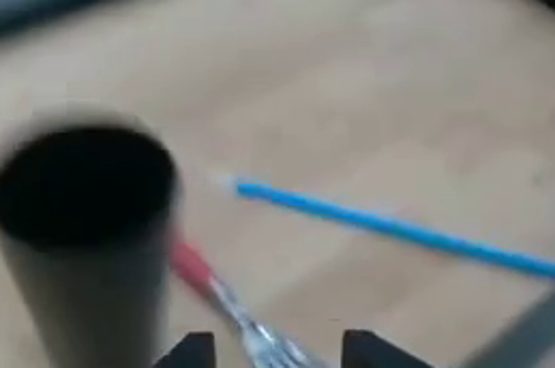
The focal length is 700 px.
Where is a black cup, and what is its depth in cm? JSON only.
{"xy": [82, 182], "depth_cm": 30.6}
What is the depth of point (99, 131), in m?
0.296
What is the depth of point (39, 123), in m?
0.477
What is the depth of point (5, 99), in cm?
49.1
